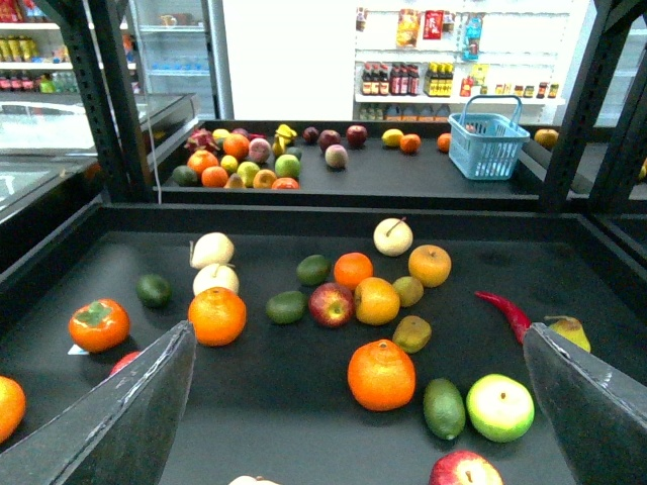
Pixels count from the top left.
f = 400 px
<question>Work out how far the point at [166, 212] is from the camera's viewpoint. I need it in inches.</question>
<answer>38.7</answer>
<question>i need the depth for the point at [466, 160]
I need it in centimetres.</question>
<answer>131.3</answer>
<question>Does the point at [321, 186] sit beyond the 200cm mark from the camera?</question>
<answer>No.</answer>
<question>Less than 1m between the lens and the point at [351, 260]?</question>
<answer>Yes.</answer>
